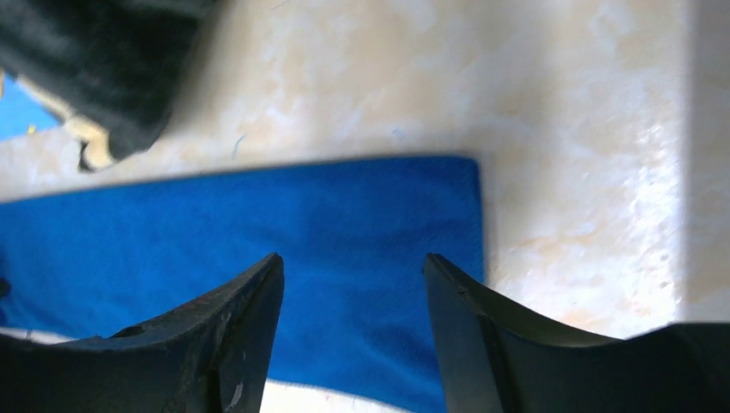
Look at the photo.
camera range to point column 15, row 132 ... 34.7 cm.
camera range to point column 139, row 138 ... 21.0 cm.
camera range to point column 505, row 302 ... 9.3 cm.
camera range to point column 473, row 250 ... 18.1 cm.
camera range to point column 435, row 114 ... 17.4 cm.
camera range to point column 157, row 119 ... 20.3 cm.
